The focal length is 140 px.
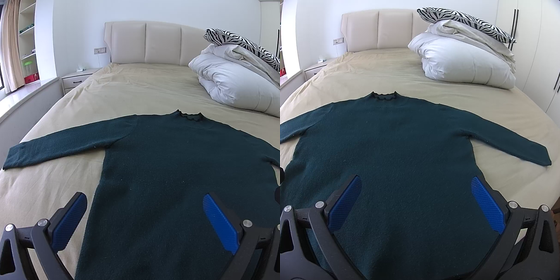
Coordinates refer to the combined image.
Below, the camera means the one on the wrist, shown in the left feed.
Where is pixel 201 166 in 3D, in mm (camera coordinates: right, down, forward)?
(127, 53, 267)

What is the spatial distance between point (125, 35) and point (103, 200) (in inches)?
73.05

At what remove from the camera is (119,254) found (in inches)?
5.42

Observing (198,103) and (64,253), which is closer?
(64,253)

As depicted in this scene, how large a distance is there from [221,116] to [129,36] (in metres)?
1.581

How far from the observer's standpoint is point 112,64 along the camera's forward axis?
1557 millimetres

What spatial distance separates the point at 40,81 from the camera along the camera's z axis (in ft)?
4.760

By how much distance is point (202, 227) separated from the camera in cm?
15.8

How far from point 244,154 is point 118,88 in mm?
629

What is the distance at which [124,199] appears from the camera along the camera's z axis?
21.5 centimetres

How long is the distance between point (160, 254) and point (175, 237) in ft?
0.099

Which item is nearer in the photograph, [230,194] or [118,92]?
[230,194]

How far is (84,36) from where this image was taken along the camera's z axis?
1.501 metres

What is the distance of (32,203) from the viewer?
199mm

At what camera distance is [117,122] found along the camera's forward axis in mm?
401

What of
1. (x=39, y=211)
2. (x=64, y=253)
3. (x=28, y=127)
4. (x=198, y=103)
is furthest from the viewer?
(x=28, y=127)

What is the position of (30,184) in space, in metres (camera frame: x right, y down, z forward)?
(-0.244, 0.092, 0.231)

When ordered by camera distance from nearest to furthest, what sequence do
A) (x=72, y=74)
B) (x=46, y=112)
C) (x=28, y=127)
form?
1. (x=28, y=127)
2. (x=46, y=112)
3. (x=72, y=74)

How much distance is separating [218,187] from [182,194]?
0.075 meters

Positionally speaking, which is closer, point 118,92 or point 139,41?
point 118,92

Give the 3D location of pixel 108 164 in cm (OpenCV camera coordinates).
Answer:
(-6.5, 4.8, 28.2)

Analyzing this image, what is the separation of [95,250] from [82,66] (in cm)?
220.7

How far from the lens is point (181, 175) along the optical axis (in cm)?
24.9
